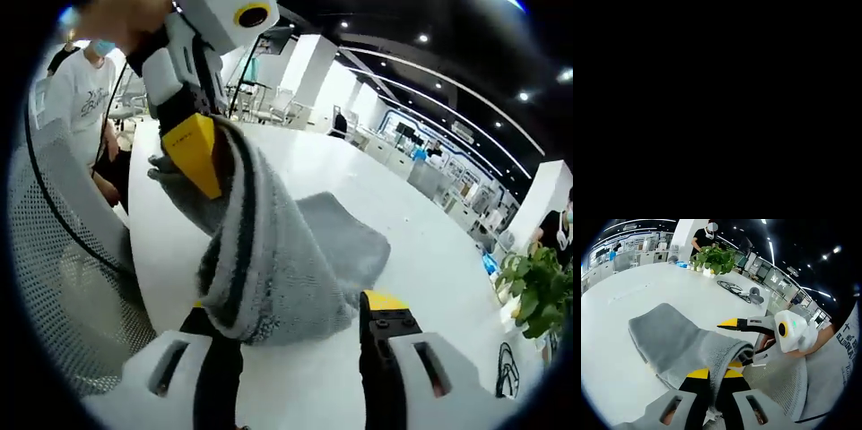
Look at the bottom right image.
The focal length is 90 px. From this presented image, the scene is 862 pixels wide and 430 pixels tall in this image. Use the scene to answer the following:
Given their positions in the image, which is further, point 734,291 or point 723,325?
point 734,291

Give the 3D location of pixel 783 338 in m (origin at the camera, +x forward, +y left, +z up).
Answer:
(0.130, -0.110, -0.021)

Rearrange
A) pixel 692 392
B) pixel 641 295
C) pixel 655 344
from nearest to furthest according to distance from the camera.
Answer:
pixel 692 392
pixel 655 344
pixel 641 295

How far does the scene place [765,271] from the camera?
446.7 centimetres

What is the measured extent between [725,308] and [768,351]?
343 millimetres

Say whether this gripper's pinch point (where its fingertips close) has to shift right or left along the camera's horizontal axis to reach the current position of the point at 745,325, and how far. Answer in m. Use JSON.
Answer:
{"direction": "right", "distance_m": 0.062}

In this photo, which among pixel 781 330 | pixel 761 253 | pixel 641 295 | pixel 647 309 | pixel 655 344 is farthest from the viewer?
pixel 761 253

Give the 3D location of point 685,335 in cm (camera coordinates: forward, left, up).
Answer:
(25.1, 9.3, -2.6)

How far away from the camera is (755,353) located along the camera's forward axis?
0.174 metres

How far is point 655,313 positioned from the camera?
0.255 metres

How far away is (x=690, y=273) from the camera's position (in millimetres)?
674

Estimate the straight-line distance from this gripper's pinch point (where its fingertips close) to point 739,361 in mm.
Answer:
67

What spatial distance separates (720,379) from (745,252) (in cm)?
221.7

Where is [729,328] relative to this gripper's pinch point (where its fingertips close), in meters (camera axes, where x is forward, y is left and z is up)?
(0.088, -0.028, 0.046)

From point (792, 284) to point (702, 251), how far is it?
19.193 ft

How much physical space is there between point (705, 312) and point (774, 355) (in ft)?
0.999

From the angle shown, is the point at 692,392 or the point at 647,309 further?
the point at 647,309

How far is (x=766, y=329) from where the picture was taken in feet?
0.591

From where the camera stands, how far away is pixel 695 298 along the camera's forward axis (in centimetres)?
42.5

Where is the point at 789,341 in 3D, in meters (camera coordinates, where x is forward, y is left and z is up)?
(0.115, -0.112, -0.024)

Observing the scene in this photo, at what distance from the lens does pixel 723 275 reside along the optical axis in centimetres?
95.3

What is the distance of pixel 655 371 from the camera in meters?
0.160

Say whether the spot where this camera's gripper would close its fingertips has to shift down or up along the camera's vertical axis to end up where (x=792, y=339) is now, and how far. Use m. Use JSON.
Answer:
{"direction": "up", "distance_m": 0.030}

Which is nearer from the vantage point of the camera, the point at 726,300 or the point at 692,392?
the point at 692,392

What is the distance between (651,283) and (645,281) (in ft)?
0.211

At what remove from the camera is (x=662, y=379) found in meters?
0.156

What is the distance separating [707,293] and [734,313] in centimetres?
18.6
